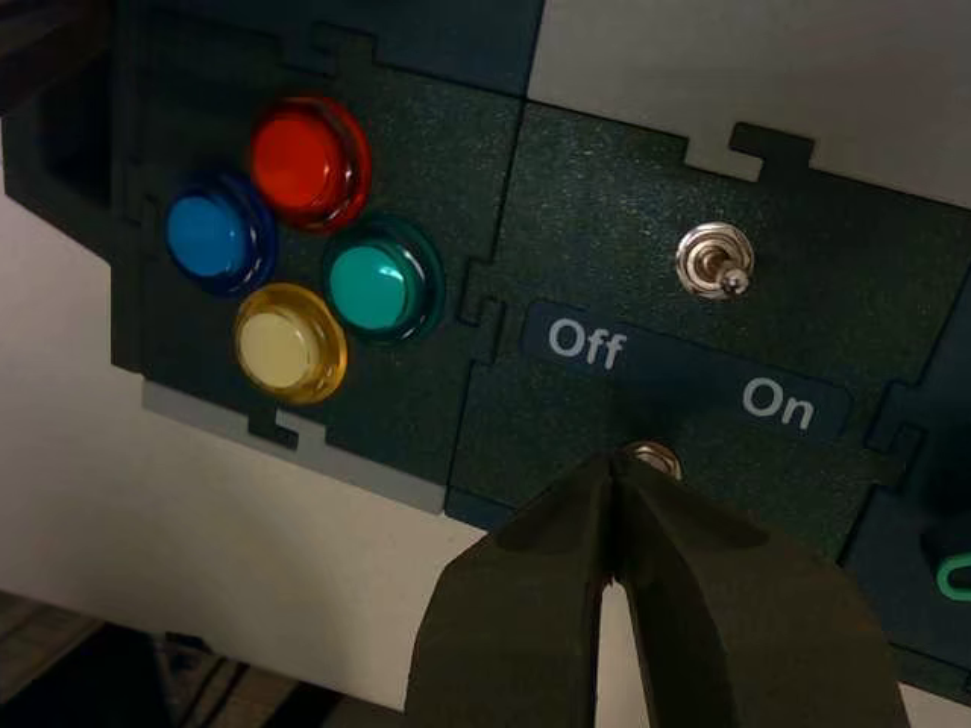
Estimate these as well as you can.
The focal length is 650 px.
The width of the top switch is 1.7 cm.
